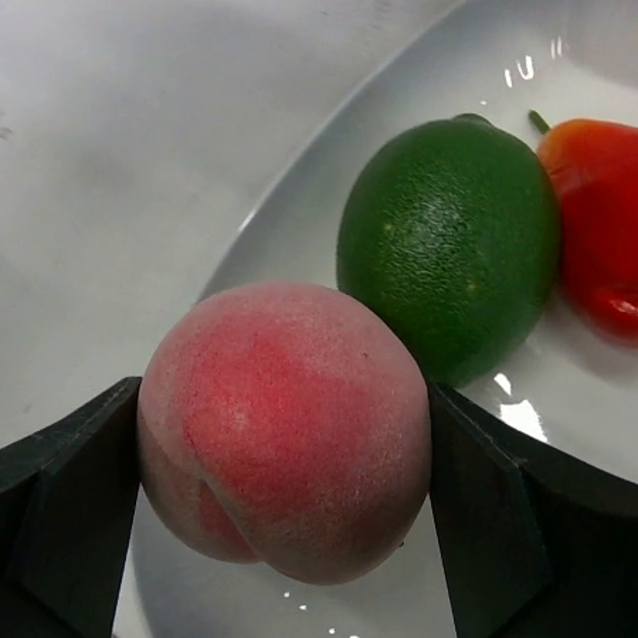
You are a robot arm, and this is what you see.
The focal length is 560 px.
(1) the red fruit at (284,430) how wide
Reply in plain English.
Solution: 0.063 meters
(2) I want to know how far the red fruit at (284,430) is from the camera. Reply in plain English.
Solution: It's roughly 0.106 meters from the lens.
